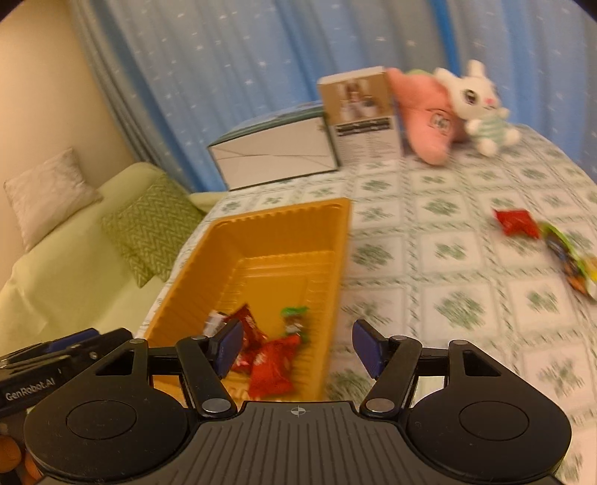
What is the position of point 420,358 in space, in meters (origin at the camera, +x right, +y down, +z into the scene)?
(0.039, 0.032, 0.079)

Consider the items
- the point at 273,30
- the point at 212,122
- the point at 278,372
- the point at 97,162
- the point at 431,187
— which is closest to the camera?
the point at 278,372

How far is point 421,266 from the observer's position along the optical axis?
302mm

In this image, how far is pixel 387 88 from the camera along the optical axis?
1.392 feet

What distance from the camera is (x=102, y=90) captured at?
1036mm

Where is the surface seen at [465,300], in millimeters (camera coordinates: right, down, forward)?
(172, 44, 248)

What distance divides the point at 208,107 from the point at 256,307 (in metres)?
0.999

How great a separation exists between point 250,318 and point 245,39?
2.846 ft

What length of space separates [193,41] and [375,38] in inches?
26.62

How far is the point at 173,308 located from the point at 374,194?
345 mm

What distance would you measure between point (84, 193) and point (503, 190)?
4.743ft

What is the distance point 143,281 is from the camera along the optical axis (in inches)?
43.68

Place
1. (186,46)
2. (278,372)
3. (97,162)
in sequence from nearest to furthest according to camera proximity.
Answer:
(278,372) < (186,46) < (97,162)

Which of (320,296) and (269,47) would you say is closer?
(320,296)

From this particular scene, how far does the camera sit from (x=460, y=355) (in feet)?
0.243

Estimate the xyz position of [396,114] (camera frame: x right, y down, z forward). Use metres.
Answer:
(0.197, -0.285, 0.476)

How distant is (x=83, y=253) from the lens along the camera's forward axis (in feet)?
3.154

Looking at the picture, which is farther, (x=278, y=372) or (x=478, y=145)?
(x=478, y=145)

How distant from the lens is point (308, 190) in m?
0.519

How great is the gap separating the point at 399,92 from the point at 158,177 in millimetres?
1190

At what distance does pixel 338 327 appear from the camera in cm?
28.4

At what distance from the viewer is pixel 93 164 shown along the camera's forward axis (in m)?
1.160

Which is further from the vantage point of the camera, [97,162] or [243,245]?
[97,162]
